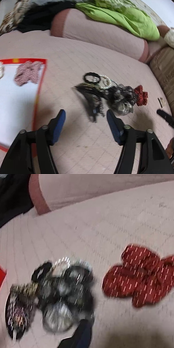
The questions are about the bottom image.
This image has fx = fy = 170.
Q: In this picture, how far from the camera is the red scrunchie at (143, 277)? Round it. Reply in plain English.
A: 20 cm, roughly.
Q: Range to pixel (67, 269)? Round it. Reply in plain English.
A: I'd say 24 cm.
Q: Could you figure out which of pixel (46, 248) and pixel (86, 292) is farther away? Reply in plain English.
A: Pixel (46, 248) is the more distant one.
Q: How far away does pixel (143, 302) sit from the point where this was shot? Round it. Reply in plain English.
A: The depth is 19 cm.
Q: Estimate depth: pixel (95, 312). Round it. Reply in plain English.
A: The depth is 23 cm.
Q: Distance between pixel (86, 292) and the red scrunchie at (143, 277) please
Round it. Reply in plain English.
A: They're about 7 cm apart.
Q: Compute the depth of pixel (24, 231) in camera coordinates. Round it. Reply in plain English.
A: Roughly 60 cm.
